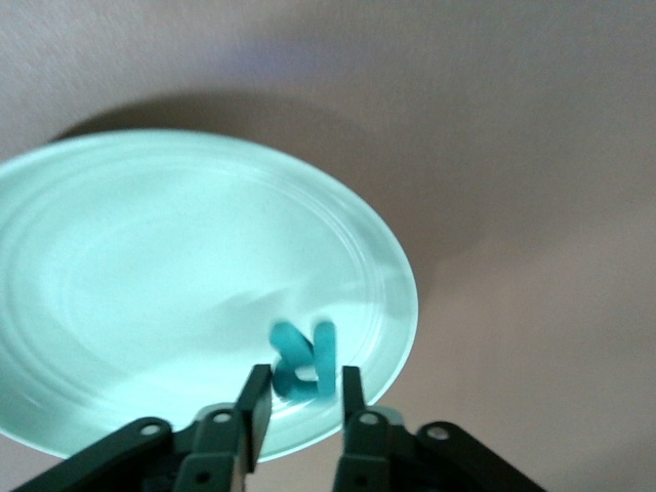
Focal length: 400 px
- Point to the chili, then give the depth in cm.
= no chili in this image
- From the camera, how far is point (592, 25)? I need it in cm. Leave out the unit.
= 14.6
- How long would a straight line from the teal letter @ (304, 361) to point (253, 132) be? I need it in cm. Leave out the unit.
= 8.7
- Point (31, 350) from point (128, 289), distance? I need it in cm. Leave out the unit.
= 5.6
